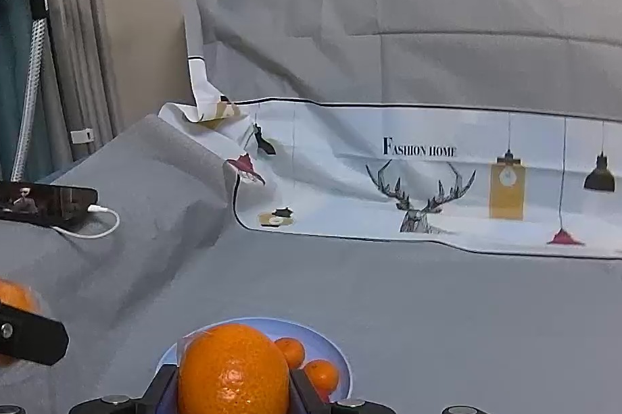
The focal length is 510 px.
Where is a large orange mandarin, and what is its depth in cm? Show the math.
Position in the image: (233, 373)
Endpoints: (178, 390), (288, 390)
Size in the image = 288 - 178 = 110 px
Physical size ≈ 2.7 cm
Depth = focal length * physical size / size in the image = 510 * 2.7 / 110 = 12.5 cm
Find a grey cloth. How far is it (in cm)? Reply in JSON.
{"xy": [474, 37], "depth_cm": 68.8}
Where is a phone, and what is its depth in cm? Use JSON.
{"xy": [19, 202], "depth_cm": 54.5}
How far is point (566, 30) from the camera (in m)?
0.610
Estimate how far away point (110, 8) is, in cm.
114.2
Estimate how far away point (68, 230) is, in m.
0.529
